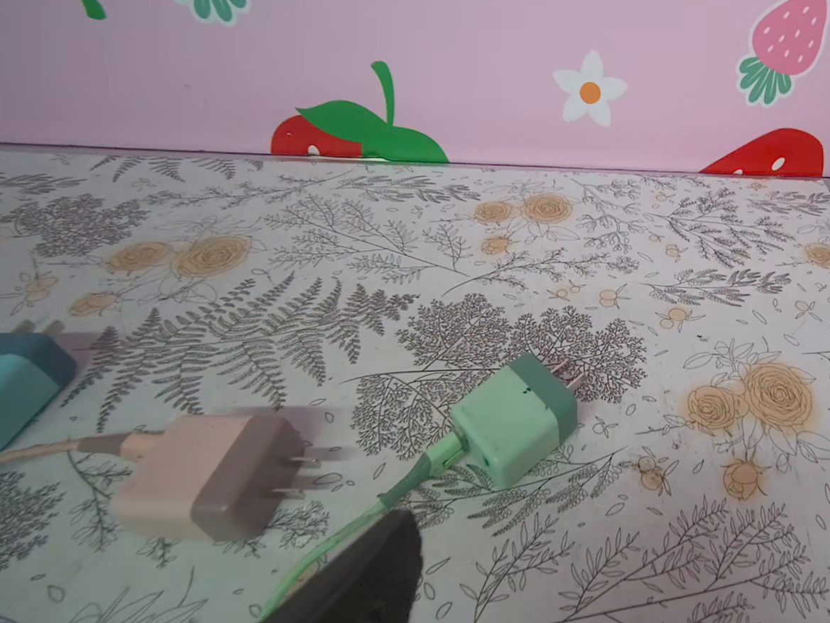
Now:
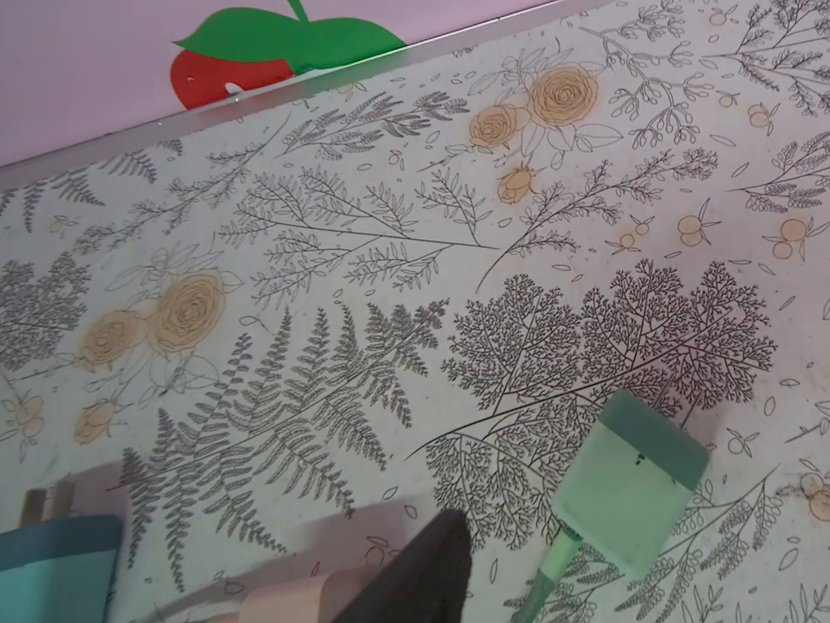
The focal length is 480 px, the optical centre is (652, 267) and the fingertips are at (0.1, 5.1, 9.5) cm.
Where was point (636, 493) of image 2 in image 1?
[517, 409]
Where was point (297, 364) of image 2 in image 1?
[284, 306]
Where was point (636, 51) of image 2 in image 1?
[603, 199]
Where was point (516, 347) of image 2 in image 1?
[457, 334]
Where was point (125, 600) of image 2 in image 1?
[42, 428]
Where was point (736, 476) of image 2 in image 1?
[592, 447]
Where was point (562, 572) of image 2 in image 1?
[440, 468]
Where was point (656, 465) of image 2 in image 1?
[539, 398]
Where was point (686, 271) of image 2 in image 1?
[597, 319]
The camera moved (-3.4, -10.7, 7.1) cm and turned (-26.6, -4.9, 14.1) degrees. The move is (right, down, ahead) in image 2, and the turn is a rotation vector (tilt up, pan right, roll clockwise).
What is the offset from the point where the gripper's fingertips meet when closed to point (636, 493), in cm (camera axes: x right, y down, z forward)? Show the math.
In image 1: (517, 409)
Lens distortion: small
With the camera's turn undone = (517, 409) rotated by (26.6, 4.9, -14.1) degrees = (574, 205)
Shift in y = 205 - 493 = -288 px
Pixels from centre = 205 - 267 = -62 px
Depth = (focal length * move down - pixels from centre * move ahead) / shift = (480 * (-10.7) - (-62) * 7.1) / (-288) = (-5136 - (-440.2)) / (-288) = -4695.8 / (-288) = 16.3 cm
Right of the camera ~ -0.5 cm
Down from the camera ~ 7.1 cm
Offset = (right, down, depth) - fingertips = (-0.5, 7.1, 16.3) - (0.1, 5.1, 9.5) = (-0.6, 2.0, 6.8) cm
If I closed now, would that point be between the fingertips? no
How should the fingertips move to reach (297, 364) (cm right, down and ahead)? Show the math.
In image 1: (284, 306)
Lens distortion: small
With the camera's turn undone = (284, 306) rotated by (26.6, 4.9, -14.1) degrees = (329, 166)
Shift in y = 166 - 364 = -198 px
Pixels from centre = 166 - 267 = -101 px
Depth = (focal length * move down - pixels from centre * move ahead) / shift = (480 * (-10.7) - (-101) * 7.1) / (-198) = (-5136 - (-717.1)) / (-198) = -4418.9 / (-198) = 22.3 cm
Right of the camera ~ -16.5 cm
Down from the camera ~ 4.2 cm
Offset = (right, down, depth) - fingertips = (-16.5, 4.2, 22.3) - (0.1, 5.1, 9.5) = (-16.6, -0.9, 12.8) cm
If I closed now, would that point be between the fingertips? no
